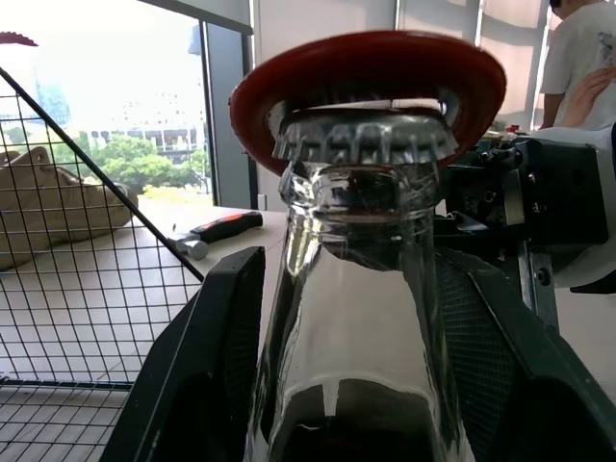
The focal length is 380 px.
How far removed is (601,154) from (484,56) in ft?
0.397

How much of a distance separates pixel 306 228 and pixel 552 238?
0.351 feet

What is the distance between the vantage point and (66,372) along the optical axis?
0.836 feet

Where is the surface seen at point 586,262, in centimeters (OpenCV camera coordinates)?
(11.0, 1.2, 14.8)

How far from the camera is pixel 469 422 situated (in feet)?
0.230

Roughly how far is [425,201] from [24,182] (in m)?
0.503

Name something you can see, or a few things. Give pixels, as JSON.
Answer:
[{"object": "crown cap", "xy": [361, 141]}, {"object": "person", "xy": [578, 58]}]

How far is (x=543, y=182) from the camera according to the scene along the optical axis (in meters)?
0.139

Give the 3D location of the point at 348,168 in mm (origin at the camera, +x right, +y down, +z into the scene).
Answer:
(7, -12, 69)

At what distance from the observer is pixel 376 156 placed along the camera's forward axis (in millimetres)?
66

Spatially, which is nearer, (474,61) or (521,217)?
(474,61)

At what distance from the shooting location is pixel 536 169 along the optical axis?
13.9 cm

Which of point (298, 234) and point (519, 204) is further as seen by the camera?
point (519, 204)

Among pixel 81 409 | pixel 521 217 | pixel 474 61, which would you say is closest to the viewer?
pixel 474 61

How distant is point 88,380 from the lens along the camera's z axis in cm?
24.8

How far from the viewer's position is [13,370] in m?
0.259

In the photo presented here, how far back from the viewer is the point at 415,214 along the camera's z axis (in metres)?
0.073
